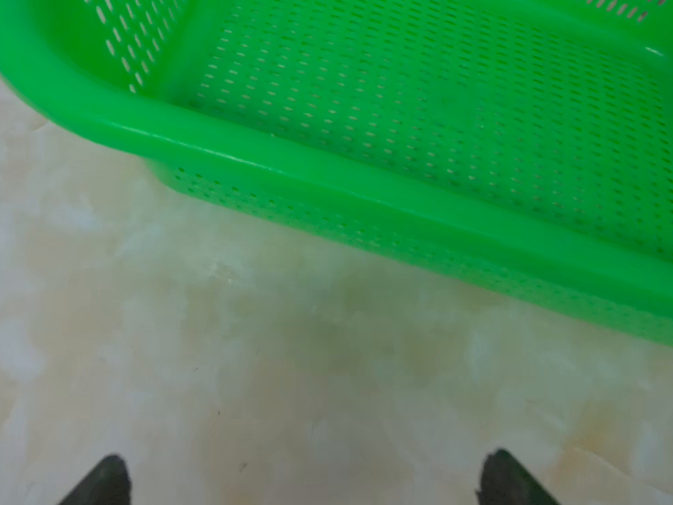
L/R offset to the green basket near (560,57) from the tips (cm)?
16.8 centimeters right
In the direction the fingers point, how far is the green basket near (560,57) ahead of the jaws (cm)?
24.0 centimeters
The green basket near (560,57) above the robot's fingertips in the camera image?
yes
